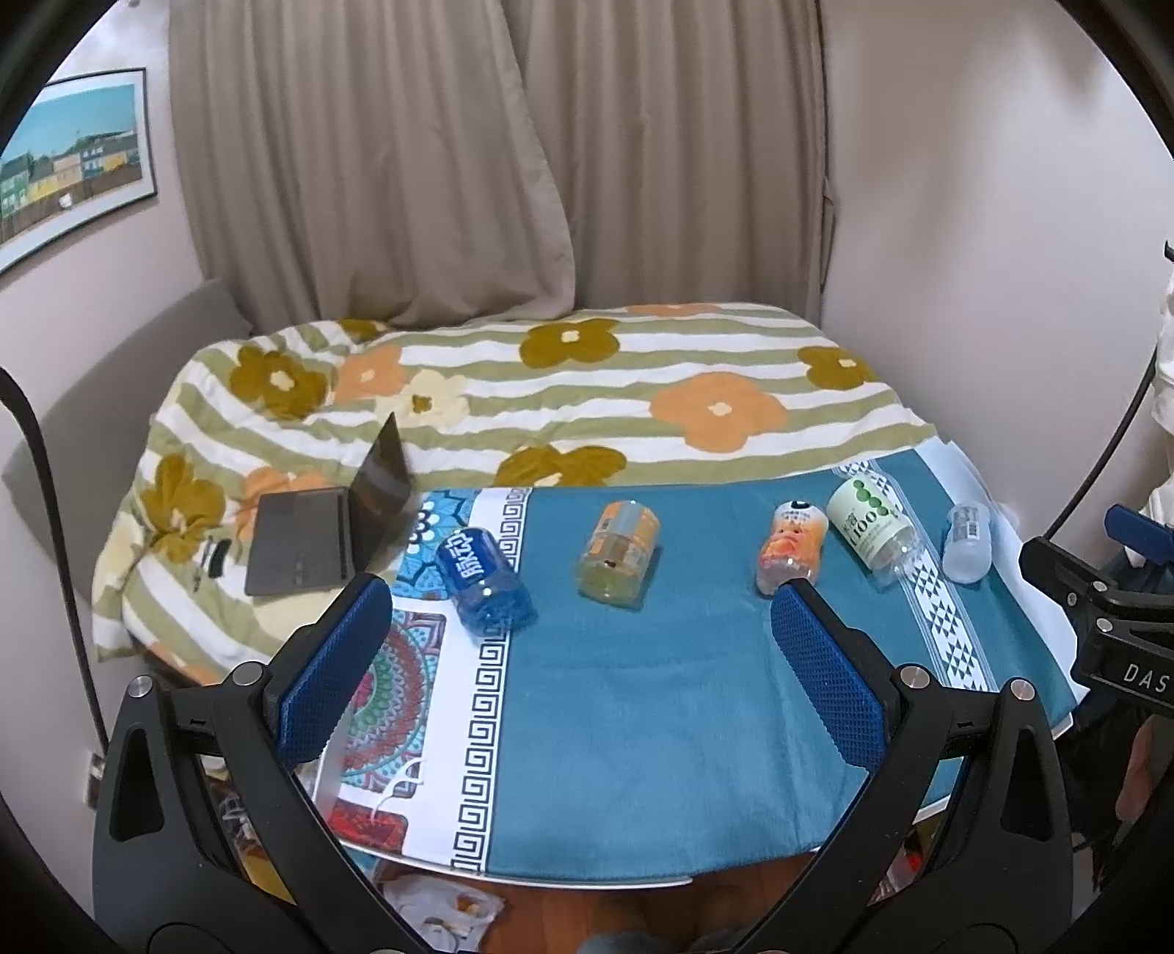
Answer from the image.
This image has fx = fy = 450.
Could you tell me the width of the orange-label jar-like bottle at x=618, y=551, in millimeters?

57 millimeters.

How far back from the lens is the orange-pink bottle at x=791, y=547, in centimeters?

35.3 centimeters.

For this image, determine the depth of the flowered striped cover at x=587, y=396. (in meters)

0.992 meters.

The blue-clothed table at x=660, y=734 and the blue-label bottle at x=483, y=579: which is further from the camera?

The blue-label bottle.

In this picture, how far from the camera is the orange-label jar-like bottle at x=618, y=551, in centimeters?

37.3 centimeters.

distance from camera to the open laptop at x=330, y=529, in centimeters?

74.5 centimeters.

